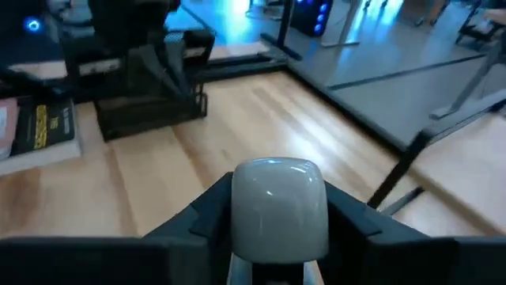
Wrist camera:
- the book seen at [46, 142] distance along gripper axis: 236 mm
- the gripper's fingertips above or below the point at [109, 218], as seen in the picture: above
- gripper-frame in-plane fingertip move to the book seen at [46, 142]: left by 297 mm, down by 70 mm
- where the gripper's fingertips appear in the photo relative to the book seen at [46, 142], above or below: below
